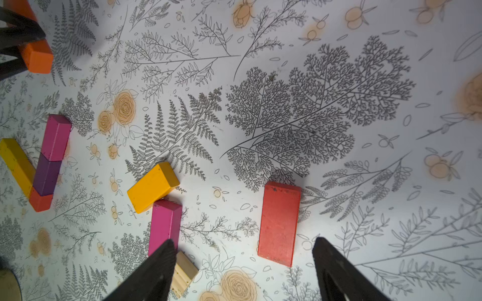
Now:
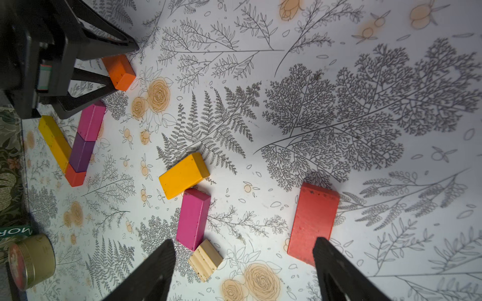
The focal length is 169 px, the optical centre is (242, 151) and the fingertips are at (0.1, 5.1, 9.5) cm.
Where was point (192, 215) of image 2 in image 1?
[163, 227]
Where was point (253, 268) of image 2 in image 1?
[229, 276]
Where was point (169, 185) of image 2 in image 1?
[138, 199]
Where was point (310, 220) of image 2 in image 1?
[276, 218]
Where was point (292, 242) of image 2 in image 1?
[262, 243]
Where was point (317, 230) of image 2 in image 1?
[283, 227]
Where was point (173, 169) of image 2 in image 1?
[141, 181]
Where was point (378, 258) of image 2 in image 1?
[344, 248]
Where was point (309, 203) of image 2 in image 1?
[273, 201]
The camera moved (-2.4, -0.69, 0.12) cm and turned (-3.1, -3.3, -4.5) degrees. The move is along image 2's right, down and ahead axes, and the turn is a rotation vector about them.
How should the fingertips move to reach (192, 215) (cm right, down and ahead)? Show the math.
Match in image 1: (163, 227)
Lens distortion: small
Without the rotation = (163, 227) rotated by (3.1, 3.3, 4.5) degrees = (171, 209)
Shift in x = 171 - 192 = -21 px
Pixels from centre = 171 - 242 = -71 px
Depth = (focal length * move right - pixels from centre * move ahead) / shift = (169 * (-2.4) - (-71) * 0.12) / (-21) = (-405.6 - (-8.52)) / (-21) = -397.08 / (-21) = 18.9 cm
Right of the camera ≈ -5.7 cm
Down from the camera ≈ 6.7 cm
From the fingertips = (right, down, depth) - fingertips = (-5.7, 6.7, 18.9) - (0.1, 5.1, 9.5) = (-5.8, 1.6, 9.4) cm
Between the fingers? no
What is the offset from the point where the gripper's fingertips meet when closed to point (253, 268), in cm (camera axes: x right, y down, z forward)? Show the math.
Match in image 1: (229, 276)
Lens distortion: small
Without the rotation = (229, 276) rotated by (3.1, 3.3, 4.5) degrees = (230, 261)
Shift in x = 230 - 253 = -23 px
Pixels from centre = 230 - 242 = -12 px
Depth = (focal length * move right - pixels from centre * move ahead) / shift = (169 * (-2.4) - (-12) * 0.12) / (-23) = (-405.6 - (-1.44)) / (-23) = -404.16 / (-23) = 17.6 cm
Right of the camera ≈ 1.1 cm
Down from the camera ≈ 11.4 cm
From the fingertips = (right, down, depth) - fingertips = (1.1, 11.4, 17.6) - (0.1, 5.1, 9.5) = (1.0, 6.3, 8.1) cm
Between the fingers? no
